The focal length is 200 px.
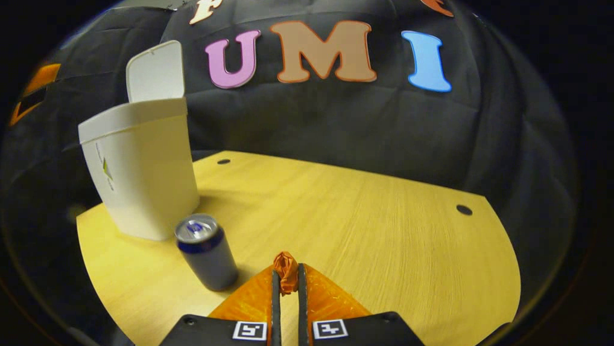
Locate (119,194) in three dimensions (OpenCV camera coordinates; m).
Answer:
(-0.319, 0.025, 0.224)

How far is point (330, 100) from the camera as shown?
69.5cm

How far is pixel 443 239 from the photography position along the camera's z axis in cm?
30.6

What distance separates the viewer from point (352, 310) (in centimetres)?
7.6

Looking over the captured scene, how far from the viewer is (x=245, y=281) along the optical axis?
212 mm

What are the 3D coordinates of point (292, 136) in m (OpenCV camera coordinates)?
(-0.054, -0.172, 0.799)

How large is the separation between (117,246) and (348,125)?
793mm

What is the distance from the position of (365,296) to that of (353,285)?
25 mm

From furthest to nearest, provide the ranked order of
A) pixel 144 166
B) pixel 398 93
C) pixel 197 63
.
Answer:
pixel 197 63 → pixel 398 93 → pixel 144 166

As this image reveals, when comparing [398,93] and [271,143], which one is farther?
[271,143]

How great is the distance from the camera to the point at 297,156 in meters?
0.826

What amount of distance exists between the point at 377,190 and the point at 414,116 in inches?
13.88

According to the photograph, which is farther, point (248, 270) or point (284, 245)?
point (284, 245)

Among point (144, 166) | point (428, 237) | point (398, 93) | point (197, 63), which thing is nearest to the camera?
point (144, 166)

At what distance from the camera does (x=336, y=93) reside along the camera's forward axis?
2.220ft

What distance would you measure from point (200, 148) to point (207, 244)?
0.949 m

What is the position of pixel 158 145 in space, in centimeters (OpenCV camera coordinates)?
(-24.1, -6.3, 26.2)

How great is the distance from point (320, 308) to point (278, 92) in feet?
2.659

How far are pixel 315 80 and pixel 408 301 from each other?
771 mm

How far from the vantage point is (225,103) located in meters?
0.825

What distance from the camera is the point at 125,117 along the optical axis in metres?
0.184

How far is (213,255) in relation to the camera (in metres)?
0.167
